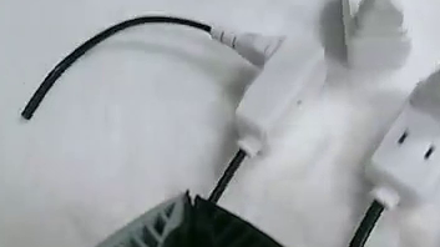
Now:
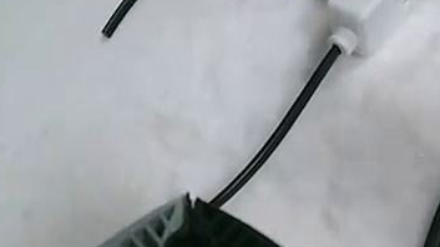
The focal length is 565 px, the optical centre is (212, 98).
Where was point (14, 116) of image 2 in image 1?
out of view
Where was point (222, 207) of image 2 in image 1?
out of view
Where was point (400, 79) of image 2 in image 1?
[296, 177]
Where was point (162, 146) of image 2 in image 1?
[83, 236]
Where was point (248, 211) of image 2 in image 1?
out of view
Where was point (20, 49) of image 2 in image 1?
out of view
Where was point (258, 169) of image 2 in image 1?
out of view
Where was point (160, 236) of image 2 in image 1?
on the gripper
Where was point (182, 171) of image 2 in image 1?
out of view
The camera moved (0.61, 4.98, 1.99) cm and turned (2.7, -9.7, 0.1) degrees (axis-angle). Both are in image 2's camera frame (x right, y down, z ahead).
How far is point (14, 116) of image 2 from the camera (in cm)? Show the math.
Same point in image 1: out of view, so can't triangulate
Depth by eye ≈ 24.7 cm
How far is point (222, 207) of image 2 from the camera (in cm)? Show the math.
Same point in image 1: out of view, so can't triangulate
Depth by eye ≈ 20.0 cm
